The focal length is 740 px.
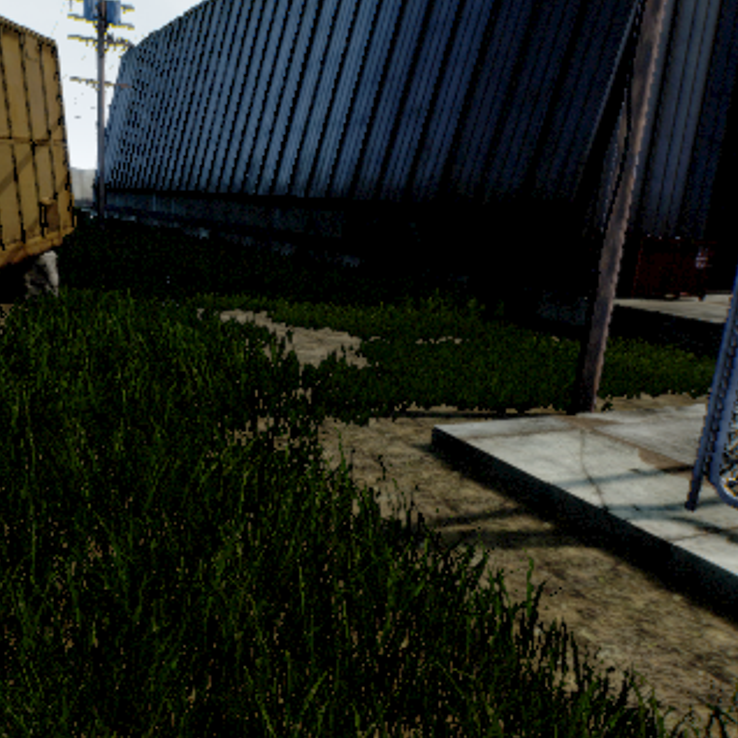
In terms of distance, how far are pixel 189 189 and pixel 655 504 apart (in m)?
33.0

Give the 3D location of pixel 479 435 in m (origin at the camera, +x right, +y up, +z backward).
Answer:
(0.91, -0.57, -6.30)

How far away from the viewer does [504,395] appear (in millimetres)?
7888

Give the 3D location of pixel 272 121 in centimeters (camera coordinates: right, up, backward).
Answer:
(-361, 900, -2758)

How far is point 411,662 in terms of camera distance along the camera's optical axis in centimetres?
274

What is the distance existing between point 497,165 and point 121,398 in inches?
509

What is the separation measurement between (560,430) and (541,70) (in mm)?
11750

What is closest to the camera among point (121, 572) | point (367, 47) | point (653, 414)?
point (121, 572)

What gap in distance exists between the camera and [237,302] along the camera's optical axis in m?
13.5

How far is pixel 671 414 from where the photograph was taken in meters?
7.68

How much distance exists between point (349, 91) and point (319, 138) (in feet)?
5.64

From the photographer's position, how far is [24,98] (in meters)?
11.5

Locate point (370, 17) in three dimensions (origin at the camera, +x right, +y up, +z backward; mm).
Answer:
(-42, 10510, -22995)

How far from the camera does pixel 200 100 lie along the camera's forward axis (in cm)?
3589

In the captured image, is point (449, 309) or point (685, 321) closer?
point (685, 321)

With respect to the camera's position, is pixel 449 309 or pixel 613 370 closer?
pixel 613 370

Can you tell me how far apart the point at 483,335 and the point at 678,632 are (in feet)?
28.1

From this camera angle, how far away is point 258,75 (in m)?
29.9

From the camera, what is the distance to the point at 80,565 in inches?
124

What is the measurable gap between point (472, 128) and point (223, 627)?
1642 centimetres

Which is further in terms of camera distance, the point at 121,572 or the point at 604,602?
the point at 604,602

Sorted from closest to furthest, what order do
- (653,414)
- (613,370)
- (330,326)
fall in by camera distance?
(653,414), (613,370), (330,326)

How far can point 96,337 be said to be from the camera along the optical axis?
750cm
